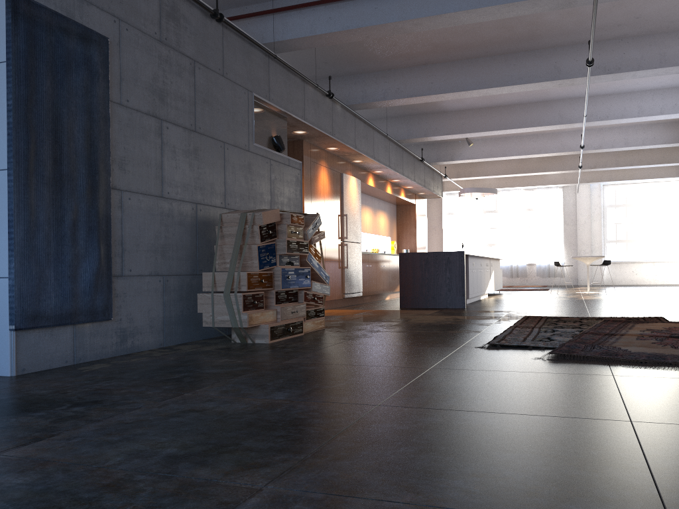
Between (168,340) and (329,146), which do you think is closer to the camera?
(168,340)

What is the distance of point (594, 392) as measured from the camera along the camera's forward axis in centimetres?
302

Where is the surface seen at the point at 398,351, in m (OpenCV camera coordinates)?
(0.27, 0.67, 4.66)

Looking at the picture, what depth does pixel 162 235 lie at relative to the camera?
5220mm

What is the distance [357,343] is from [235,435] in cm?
295

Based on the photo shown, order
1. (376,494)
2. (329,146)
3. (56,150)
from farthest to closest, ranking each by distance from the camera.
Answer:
(329,146) > (56,150) > (376,494)

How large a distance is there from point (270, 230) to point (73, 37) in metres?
2.29

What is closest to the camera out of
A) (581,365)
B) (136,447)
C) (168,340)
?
(136,447)

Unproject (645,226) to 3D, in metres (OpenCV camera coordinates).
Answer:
(10.35, -1.49, 21.64)

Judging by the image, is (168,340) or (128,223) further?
(168,340)

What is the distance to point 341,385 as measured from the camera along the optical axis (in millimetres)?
3306

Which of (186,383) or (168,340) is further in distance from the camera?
(168,340)

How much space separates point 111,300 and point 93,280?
278mm

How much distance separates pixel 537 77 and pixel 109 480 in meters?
8.62

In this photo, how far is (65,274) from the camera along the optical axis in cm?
416

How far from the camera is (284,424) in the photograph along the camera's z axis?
2473 millimetres

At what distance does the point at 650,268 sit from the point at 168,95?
20332 millimetres

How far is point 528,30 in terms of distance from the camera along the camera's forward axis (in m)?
8.19

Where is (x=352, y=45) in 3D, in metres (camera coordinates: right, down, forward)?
(-0.18, -3.26, 8.62)

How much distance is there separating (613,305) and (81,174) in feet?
27.7

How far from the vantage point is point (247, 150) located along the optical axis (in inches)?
261

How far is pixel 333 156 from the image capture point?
407 inches

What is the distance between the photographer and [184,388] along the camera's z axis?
3305 millimetres
